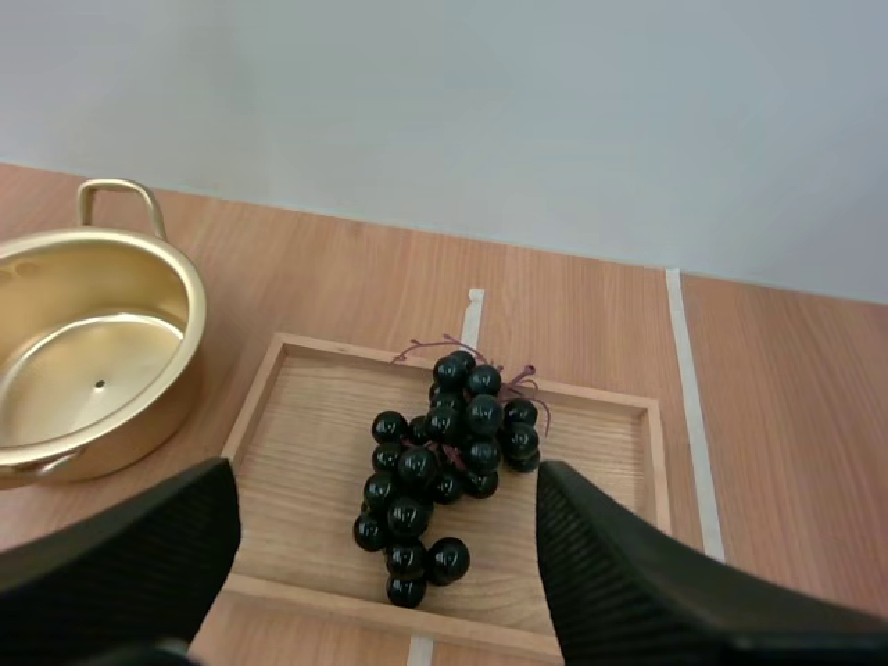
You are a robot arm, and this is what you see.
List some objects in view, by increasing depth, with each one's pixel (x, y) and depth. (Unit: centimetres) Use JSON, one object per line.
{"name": "black grape bunch", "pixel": [475, 422], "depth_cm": 28.1}
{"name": "wooden tray", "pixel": [300, 444], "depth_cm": 33.0}
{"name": "gold metal pot", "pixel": [101, 332], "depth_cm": 36.3}

